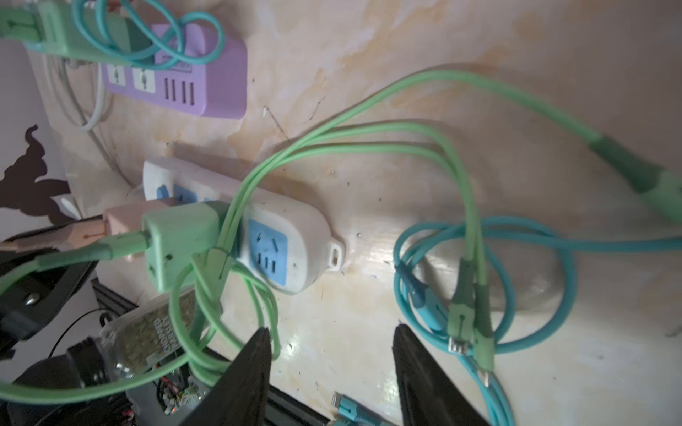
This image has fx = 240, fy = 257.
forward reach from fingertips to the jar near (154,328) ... 78 mm
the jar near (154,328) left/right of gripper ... Left
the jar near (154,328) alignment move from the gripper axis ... 150 mm left and 97 mm down
